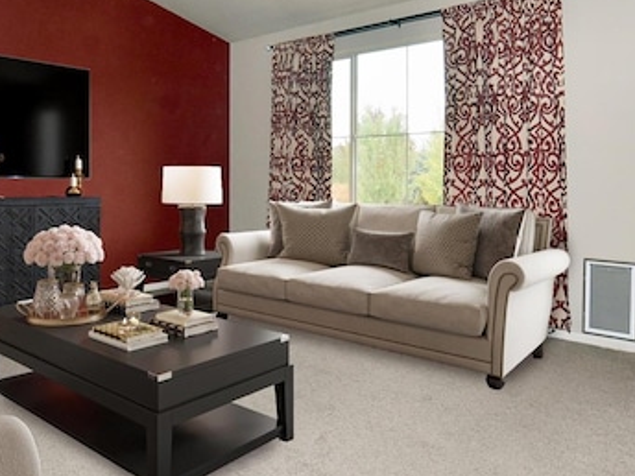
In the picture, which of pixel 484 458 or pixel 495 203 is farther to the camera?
pixel 495 203

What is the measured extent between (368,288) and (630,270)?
1737mm

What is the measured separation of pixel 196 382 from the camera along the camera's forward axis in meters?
2.16

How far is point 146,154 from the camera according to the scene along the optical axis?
5.62m

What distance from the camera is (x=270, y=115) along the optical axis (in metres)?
5.91

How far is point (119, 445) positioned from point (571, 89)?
3.53m

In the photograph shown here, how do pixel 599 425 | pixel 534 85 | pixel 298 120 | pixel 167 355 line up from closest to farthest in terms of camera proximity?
pixel 167 355 → pixel 599 425 → pixel 534 85 → pixel 298 120

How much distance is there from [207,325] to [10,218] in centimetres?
255

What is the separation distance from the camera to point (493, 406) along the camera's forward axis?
2927 millimetres

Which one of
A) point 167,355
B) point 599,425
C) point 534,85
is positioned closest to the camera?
point 167,355

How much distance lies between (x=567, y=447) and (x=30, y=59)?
4.71 m

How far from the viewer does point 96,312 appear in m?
2.80

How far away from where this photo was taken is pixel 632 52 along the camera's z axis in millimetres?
3726

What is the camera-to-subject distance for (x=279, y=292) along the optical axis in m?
4.06

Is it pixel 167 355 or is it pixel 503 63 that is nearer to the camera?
pixel 167 355

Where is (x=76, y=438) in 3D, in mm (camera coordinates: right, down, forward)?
(-943, 776, 2340)

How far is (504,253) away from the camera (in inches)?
145

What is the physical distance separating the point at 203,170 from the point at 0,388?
2404 millimetres

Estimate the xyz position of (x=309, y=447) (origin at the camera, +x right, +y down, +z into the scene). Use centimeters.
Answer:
(-4, 85, 248)

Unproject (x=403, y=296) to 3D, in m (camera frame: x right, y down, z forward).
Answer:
(0.49, 0.33, 3.42)

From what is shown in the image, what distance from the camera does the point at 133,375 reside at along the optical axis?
6.91ft

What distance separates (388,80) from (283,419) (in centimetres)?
344

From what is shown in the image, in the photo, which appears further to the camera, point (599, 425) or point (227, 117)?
point (227, 117)
